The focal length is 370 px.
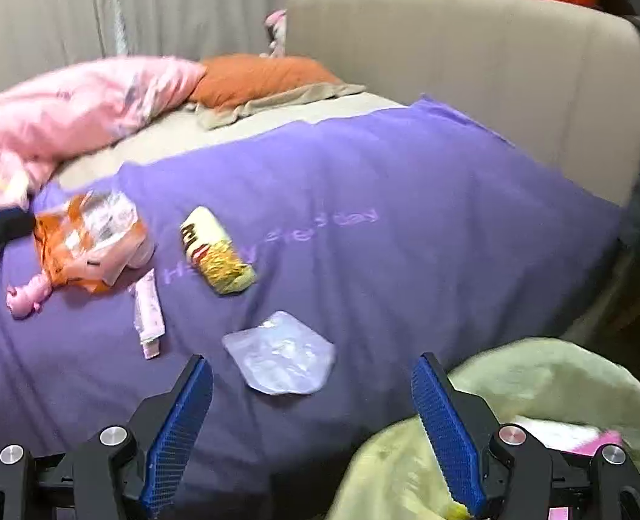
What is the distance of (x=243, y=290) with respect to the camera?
359 millimetres

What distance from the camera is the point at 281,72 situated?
92.3 centimetres

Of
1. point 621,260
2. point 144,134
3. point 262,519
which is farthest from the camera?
point 144,134

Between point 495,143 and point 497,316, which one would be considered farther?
point 495,143

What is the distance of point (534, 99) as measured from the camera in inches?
23.90

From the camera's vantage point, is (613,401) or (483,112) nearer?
(613,401)

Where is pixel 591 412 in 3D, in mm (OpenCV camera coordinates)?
(196, 108, 201)

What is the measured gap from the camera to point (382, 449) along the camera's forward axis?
0.711ft

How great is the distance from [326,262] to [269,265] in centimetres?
5.9

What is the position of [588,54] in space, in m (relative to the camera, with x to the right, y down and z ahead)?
(0.480, -0.368, 0.466)

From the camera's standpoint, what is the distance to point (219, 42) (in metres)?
1.921

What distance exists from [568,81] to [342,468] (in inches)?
28.10

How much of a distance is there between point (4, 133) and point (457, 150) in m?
0.873

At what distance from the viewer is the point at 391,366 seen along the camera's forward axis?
289mm

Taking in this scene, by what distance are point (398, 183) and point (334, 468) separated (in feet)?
1.310

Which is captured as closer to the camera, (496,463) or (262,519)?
(496,463)

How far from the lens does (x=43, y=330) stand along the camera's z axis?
12.53 inches

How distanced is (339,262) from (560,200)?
377 mm

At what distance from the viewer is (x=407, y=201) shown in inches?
19.13

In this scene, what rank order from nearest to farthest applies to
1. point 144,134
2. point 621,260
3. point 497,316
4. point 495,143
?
1. point 497,316
2. point 621,260
3. point 495,143
4. point 144,134

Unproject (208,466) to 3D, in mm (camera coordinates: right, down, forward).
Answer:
(-77, 144, 226)

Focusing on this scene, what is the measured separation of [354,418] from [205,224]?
27.3cm

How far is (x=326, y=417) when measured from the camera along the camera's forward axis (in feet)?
0.844
